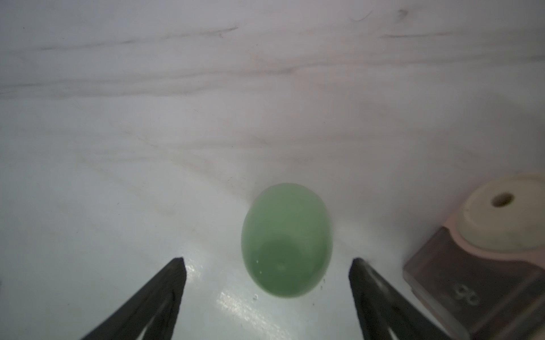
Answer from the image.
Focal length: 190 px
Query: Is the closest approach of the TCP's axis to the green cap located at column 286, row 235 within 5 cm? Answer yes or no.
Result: Yes
